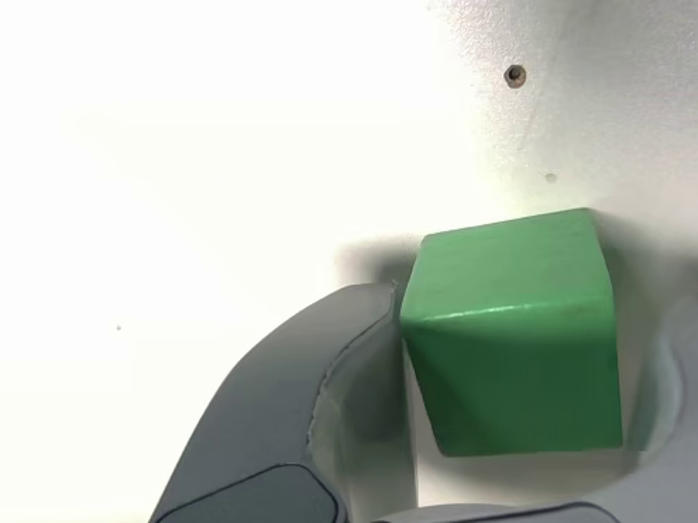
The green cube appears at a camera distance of 10 cm.
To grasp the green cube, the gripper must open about 4 cm.
